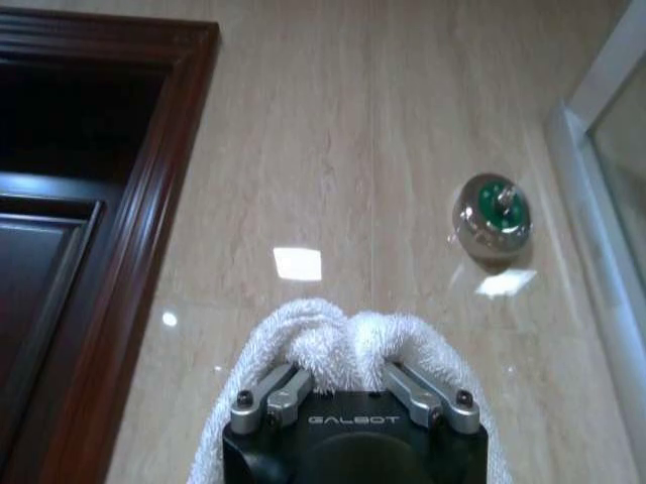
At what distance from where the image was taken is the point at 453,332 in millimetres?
332

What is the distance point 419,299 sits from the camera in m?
0.341

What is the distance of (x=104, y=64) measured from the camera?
423mm
